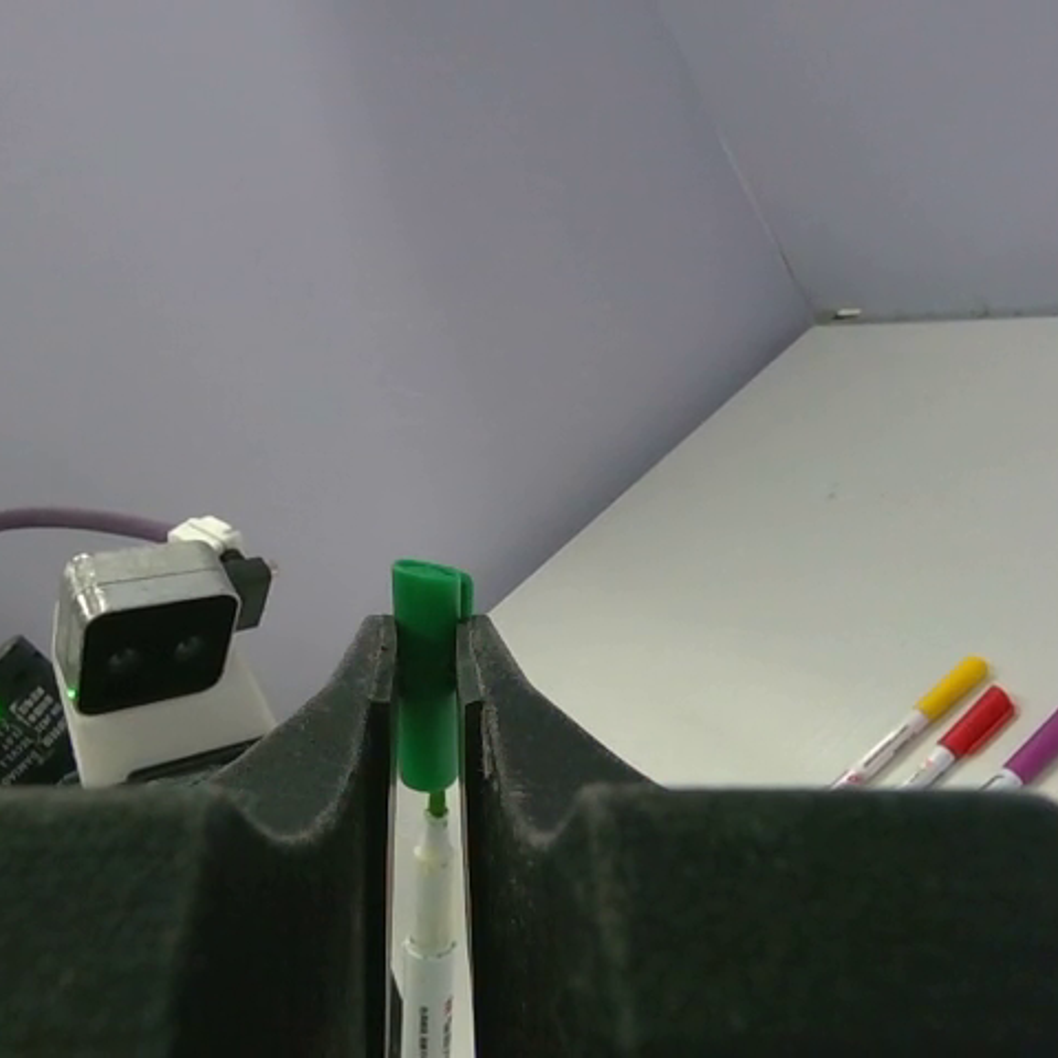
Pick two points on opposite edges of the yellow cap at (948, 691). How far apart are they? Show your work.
Actual span ~ 4.2 cm
Opposite edges: (924, 714), (984, 659)
Span in pixels = sqrt((984 - 924)**2 + (714 - 659)**2) = 81 px
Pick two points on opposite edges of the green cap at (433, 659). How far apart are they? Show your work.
Actual span ~ 4.0 cm
Opposite edges: (433, 565), (433, 792)
Span in pixels = 792 - 565 = 227 px
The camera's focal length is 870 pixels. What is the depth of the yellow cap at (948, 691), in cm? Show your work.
Distance = focal length * actual span / span in pixels = 870 * 4.2 / 81 = 45.1 cm
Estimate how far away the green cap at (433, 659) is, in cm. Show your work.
Distance = focal length * actual span / span in pixels = 870 * 4.0 / 227 = 15.3 cm
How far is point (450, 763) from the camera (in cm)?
15.0
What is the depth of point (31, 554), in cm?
72.5
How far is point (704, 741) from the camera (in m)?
0.521
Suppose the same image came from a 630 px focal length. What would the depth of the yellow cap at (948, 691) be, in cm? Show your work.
Distance = focal length * actual span / span in pixels = 630 * 4.2 / 81 = 32.7 cm
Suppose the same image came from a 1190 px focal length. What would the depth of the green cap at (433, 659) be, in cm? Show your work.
Distance = focal length * actual span / span in pixels = 1190 * 4.0 / 227 = 21.0 cm
